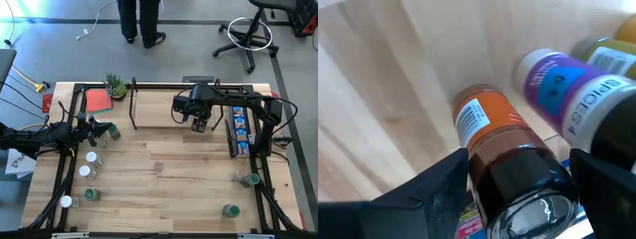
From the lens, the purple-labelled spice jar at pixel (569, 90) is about 0.122 meters away.
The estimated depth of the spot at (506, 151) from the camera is 0.102 meters.
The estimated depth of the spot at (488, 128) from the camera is 0.122 meters.
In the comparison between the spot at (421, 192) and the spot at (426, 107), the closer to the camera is the spot at (421, 192).
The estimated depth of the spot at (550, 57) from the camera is 0.151 meters.
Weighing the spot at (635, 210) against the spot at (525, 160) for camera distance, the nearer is the spot at (635, 210).
